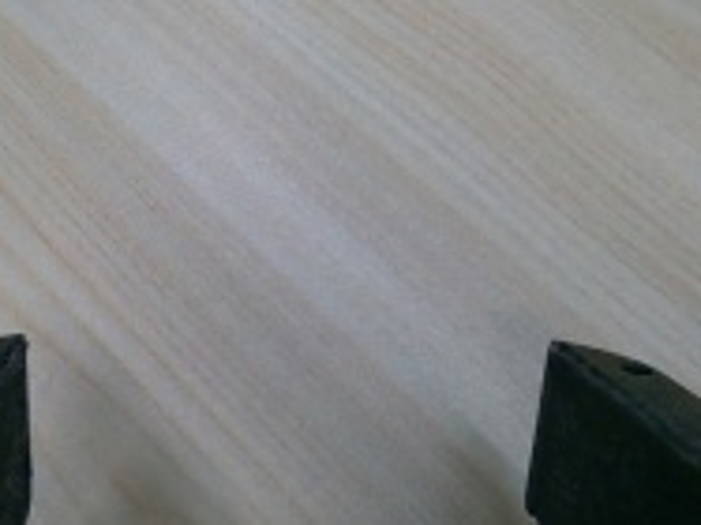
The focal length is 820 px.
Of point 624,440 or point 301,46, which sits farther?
point 301,46

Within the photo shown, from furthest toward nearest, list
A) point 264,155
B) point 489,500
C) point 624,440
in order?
point 264,155 > point 489,500 > point 624,440

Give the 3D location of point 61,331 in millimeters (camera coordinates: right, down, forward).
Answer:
(-45, 11, 123)

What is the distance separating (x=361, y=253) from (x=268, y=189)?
1.9 centimetres

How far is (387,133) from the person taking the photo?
143 mm

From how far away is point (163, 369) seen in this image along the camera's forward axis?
122 mm

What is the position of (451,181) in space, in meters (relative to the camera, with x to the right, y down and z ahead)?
(0.016, -0.013, 0.140)

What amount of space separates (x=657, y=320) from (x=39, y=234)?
0.098 meters

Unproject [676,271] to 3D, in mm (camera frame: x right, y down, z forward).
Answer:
(49, 2, 137)

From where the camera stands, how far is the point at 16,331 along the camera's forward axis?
122mm

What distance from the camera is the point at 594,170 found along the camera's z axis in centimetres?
14.4

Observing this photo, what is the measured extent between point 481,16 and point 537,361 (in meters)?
0.064

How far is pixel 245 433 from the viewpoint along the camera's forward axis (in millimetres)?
119

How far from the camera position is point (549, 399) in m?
0.094

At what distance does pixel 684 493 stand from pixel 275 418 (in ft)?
0.199

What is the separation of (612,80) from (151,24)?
0.081 metres

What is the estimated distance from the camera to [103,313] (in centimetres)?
12.5

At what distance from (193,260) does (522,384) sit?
5.4cm

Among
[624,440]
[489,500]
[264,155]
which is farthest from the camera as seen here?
[264,155]

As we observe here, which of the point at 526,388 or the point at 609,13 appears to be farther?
the point at 609,13

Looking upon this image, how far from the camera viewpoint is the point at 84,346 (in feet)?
0.400

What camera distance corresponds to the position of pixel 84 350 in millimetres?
122
